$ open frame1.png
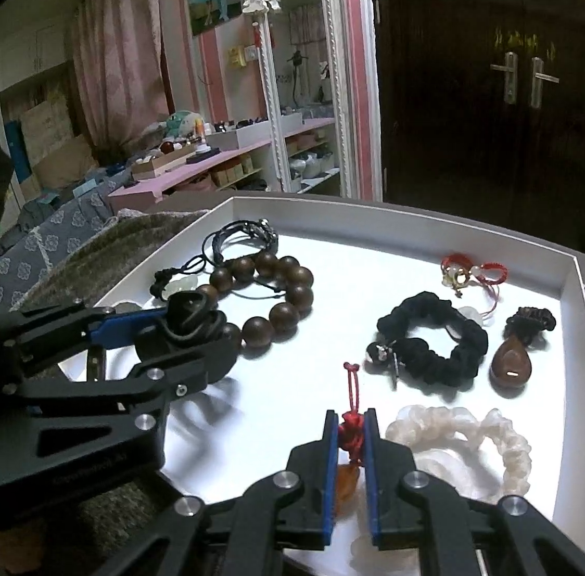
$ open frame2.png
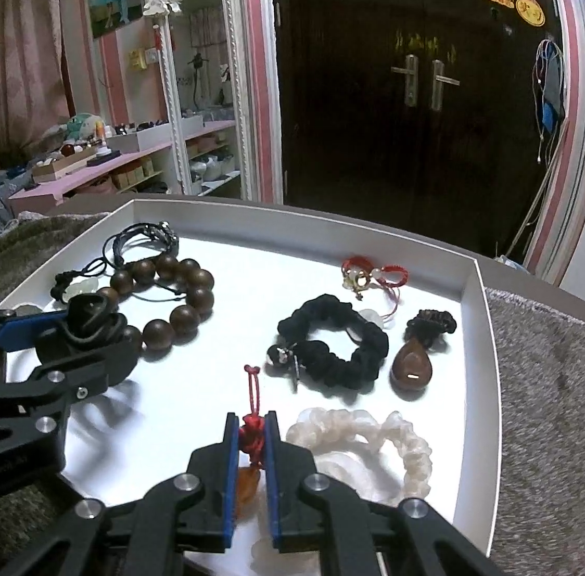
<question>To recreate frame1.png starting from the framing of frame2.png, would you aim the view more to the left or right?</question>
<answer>Left.</answer>
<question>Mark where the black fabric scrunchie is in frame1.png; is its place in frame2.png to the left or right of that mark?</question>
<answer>Left.</answer>
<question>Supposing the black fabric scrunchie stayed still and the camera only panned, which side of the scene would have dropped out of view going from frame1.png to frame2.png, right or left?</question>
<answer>Left.</answer>
